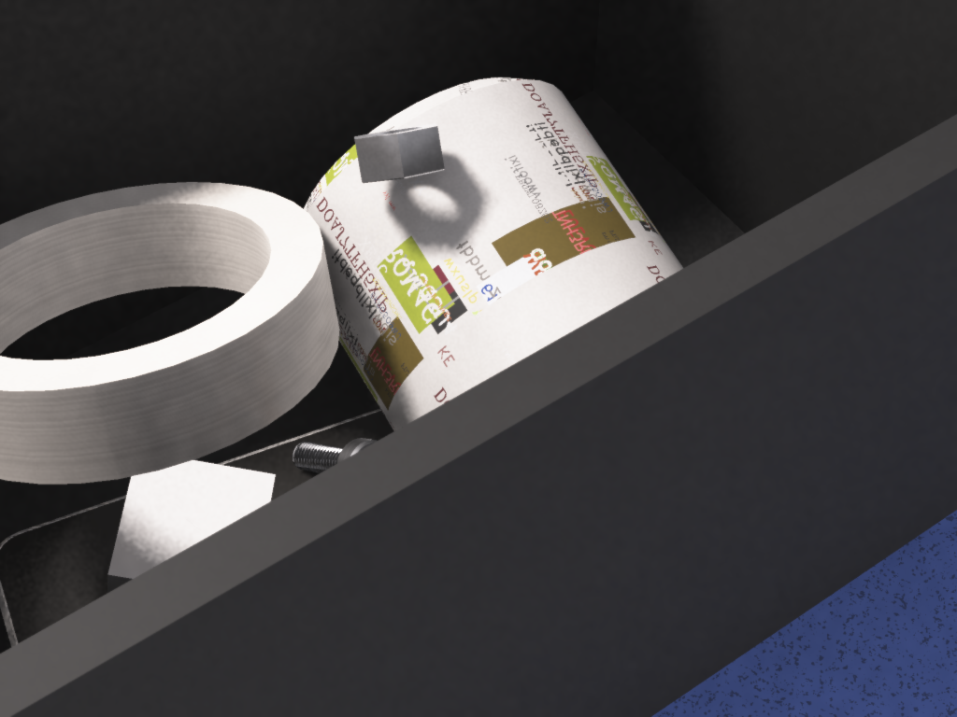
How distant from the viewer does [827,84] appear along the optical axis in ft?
1.486

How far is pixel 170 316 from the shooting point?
50.6 cm

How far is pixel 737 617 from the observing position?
41.7cm

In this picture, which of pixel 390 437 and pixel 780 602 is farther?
pixel 780 602

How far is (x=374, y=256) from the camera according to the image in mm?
401

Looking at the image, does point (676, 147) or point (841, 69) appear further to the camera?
point (676, 147)

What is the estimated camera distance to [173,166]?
46.9 cm

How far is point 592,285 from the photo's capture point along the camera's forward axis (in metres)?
0.388

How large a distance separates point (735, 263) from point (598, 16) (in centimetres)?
25.7

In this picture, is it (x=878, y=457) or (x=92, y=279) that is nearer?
(x=878, y=457)

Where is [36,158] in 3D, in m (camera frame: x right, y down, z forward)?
(-0.116, -0.052, 0.437)

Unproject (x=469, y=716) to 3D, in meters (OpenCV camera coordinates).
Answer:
(-0.002, 0.076, 0.355)

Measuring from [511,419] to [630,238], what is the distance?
0.132m

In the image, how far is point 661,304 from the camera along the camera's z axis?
294mm

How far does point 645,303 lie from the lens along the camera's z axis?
0.963 feet

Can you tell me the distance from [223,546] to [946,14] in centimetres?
23.3

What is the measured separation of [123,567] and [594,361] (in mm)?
161
